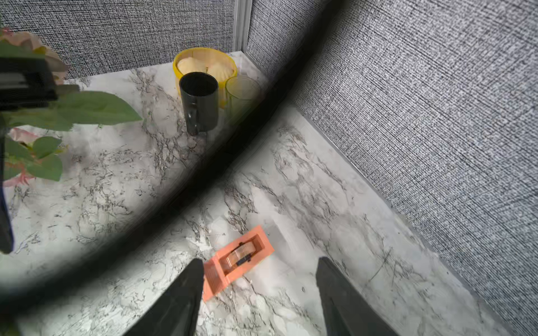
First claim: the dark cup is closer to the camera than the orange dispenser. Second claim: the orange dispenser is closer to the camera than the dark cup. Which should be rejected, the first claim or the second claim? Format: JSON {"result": "the first claim"}
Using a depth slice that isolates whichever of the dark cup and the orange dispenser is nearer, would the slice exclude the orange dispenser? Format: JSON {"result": "no"}
